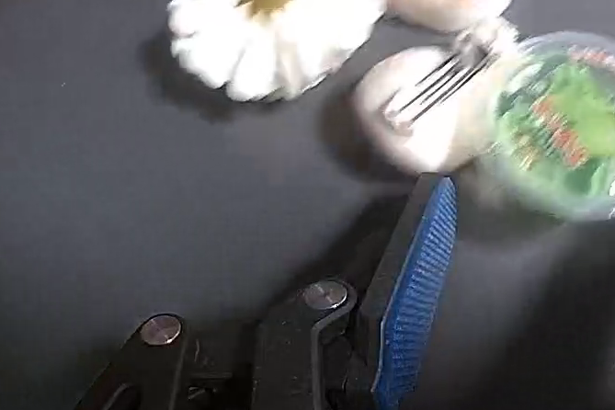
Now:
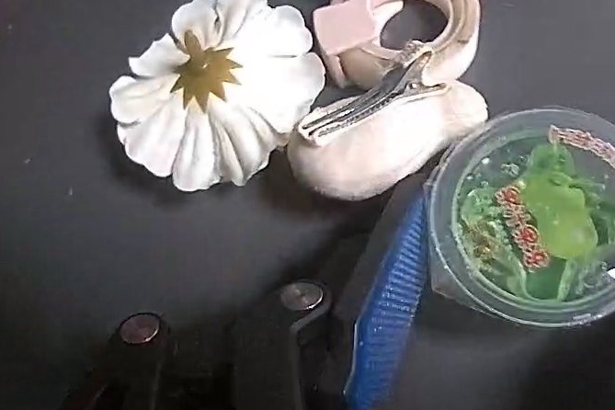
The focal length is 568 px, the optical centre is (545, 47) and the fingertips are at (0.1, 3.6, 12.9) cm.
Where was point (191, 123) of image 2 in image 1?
[252, 37]
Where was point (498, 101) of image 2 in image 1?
[534, 29]
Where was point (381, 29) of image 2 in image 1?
out of view
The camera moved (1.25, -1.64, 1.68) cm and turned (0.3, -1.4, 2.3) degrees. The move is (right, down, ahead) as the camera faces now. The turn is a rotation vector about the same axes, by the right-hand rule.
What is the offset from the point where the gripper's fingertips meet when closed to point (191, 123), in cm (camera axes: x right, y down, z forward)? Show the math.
Same point in image 1: (252, 37)
Lens distortion: too large to triangulate
Depth by eye ≈ 11.2 cm
Right of the camera ≈ -8.2 cm
Down from the camera ≈ 1.7 cm
Offset = (right, down, depth) - fingertips = (-8.2, 1.7, 11.2) - (0.1, 3.6, 12.9) = (-8.3, -1.9, -1.7) cm
Between the fingers? no
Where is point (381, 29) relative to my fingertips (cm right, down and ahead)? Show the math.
Same point in image 1: out of view, so can't triangulate
Depth by eye ≈ 14.6 cm
Right of the camera ≈ -4.4 cm
Down from the camera ≈ -0.5 cm
Offset = (right, down, depth) - fingertips = (-4.4, -0.5, 14.6) - (0.1, 3.6, 12.9) = (-4.5, -4.1, 1.7) cm
Between the fingers? no
